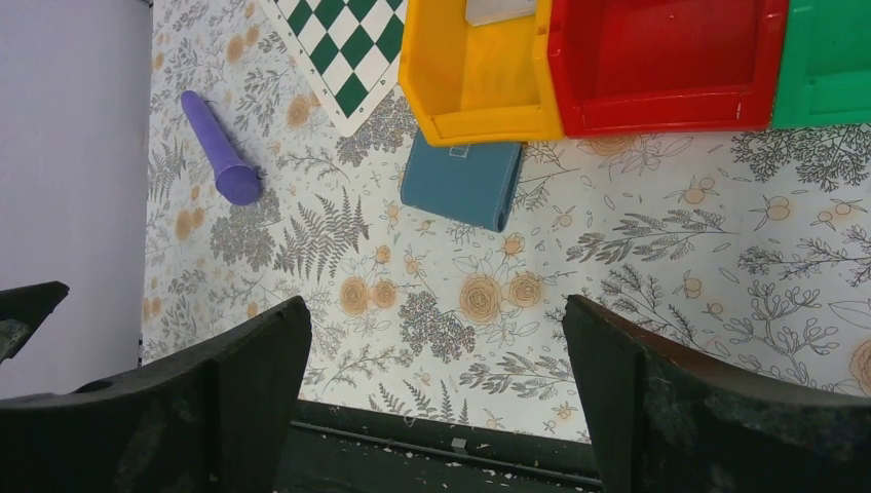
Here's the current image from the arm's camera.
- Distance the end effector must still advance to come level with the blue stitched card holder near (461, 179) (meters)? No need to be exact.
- It's 0.20 meters.
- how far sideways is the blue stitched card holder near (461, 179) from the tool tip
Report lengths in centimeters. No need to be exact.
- For the blue stitched card holder near (461, 179): 2 centimeters right.
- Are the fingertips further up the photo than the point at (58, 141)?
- No.
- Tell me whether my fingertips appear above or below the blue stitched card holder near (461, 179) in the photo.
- In the photo, the fingertips are below the blue stitched card holder near (461, 179).
